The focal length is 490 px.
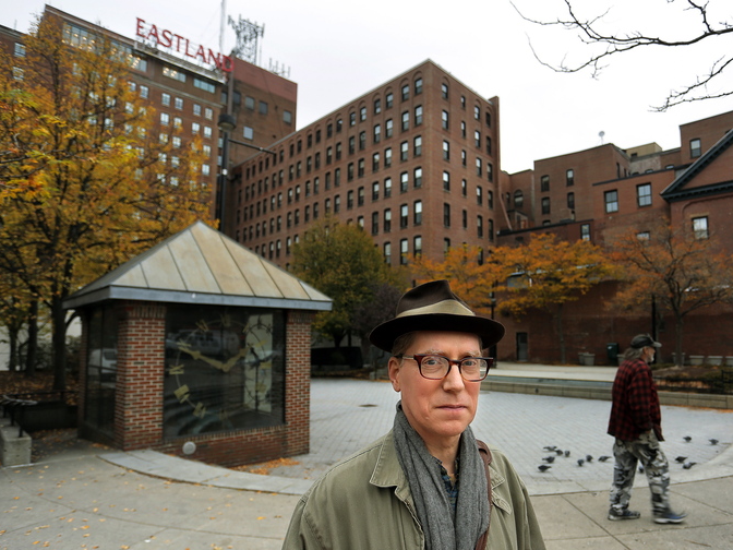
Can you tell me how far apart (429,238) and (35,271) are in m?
34.8

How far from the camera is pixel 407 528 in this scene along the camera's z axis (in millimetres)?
1702

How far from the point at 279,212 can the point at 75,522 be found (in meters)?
58.6

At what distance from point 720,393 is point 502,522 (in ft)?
59.4

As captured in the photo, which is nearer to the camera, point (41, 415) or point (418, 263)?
point (41, 415)

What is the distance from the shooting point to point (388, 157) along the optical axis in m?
48.5

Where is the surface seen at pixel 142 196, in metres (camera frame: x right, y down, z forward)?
(-6.72, -2.35, 15.19)

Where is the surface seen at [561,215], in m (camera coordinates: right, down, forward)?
(23.24, -7.10, 57.23)

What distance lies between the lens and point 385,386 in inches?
981

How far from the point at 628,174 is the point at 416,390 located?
66.9 metres

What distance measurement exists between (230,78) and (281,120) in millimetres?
10036

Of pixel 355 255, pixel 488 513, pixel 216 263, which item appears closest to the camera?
pixel 488 513

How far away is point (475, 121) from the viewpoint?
50.1 metres

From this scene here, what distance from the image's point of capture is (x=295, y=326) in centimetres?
1039

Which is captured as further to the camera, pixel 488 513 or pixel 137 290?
pixel 137 290

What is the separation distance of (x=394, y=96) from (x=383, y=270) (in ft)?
69.6

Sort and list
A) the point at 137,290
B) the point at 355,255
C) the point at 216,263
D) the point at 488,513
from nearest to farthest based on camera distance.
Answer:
the point at 488,513 → the point at 137,290 → the point at 216,263 → the point at 355,255

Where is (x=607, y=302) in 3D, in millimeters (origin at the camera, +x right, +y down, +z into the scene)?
(16121, 1858, 31982)

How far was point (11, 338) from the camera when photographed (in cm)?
2485

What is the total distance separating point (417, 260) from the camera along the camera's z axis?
135ft

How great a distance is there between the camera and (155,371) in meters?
8.72

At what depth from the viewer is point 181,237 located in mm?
10190

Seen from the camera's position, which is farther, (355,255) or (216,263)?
(355,255)
